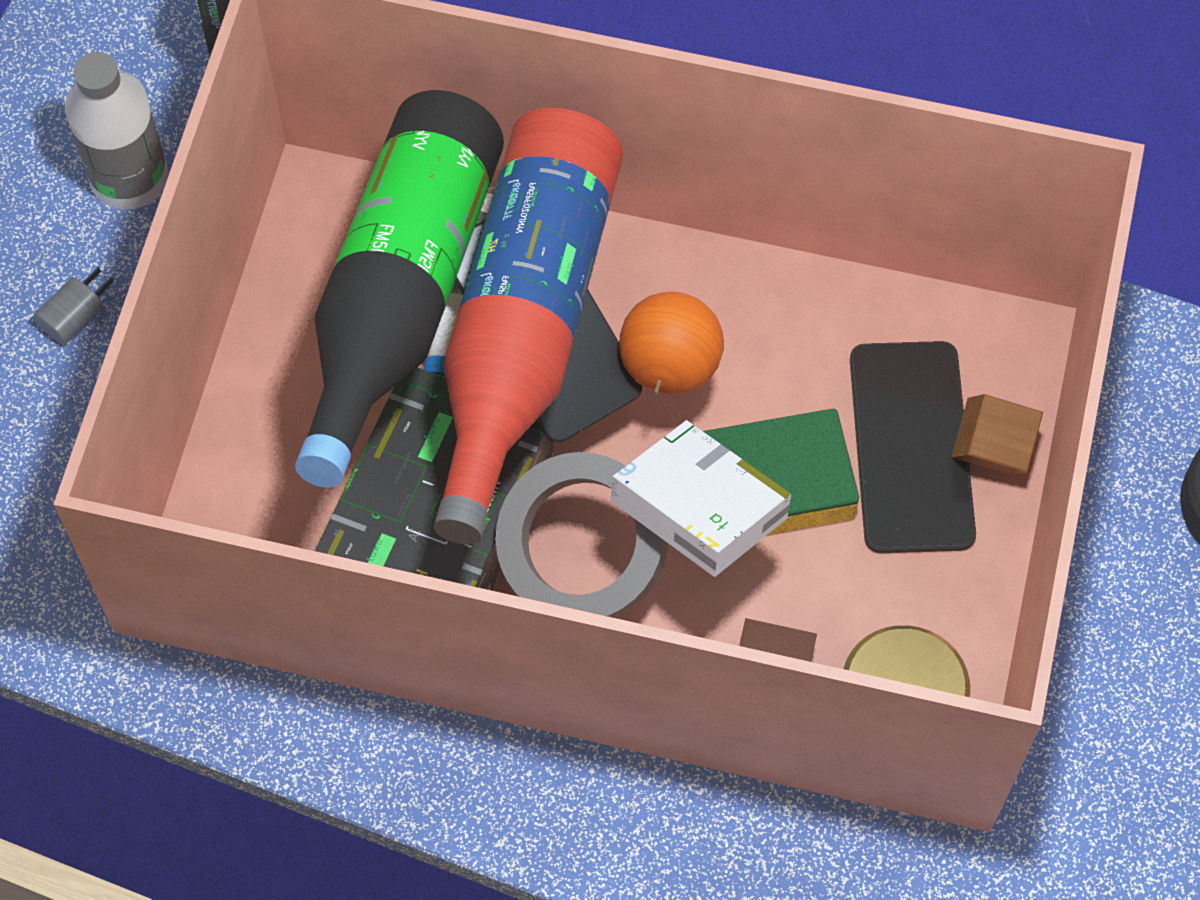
dist pixel (1066, 311) to the block seen at (997, 434):
14 centimetres.
the block seen at (997, 434) depth value:
181 centimetres.
camera-to-bottle seen at (115, 133) distance:
185 centimetres.
camera range to the phone seen at (911, 447):
185 centimetres.
camera range to pixel (41, 15):
201 centimetres.
pixel (274, 476) distance from viewpoint:
185 centimetres.
depth at pixel (713, 369):
178 centimetres.
pixel (1147, 432) depth from viewpoint:
187 centimetres.
